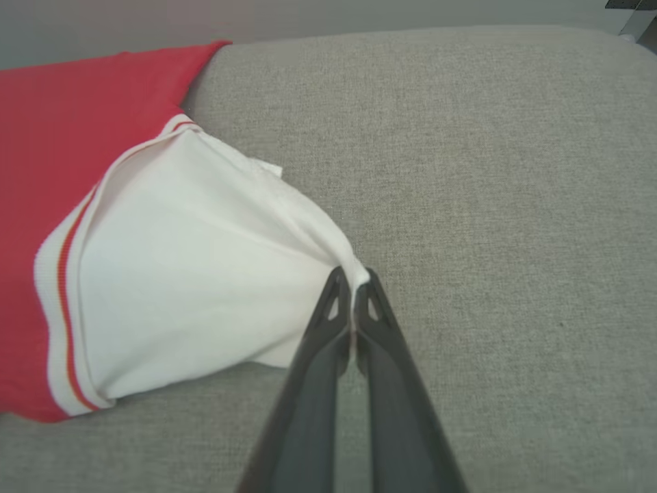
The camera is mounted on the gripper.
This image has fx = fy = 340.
**From the camera, how far is point column 601, row 206? Tell me briefly.**
Roughly 17.2 centimeters.

**Which one is closer up, point column 171, row 476 or point column 46, row 147? Tell me briefly.**
Point column 171, row 476, it seems.

**Need depth of point column 654, row 474 from the camera. Tell me briefly.**
Somewhere near 12.2 centimeters.

**How far into the scene is point column 31, row 355, counting from the camera? Tell me briefly.**
The camera is 14.1 centimeters from point column 31, row 355.

**Is distance camera to point column 441, row 229 smaller than 8 centimeters? Return a boolean.**
False

**Can you tell how far point column 135, row 359 is from the camera? Tell me briefly.**
The camera is 13.5 centimeters from point column 135, row 359.

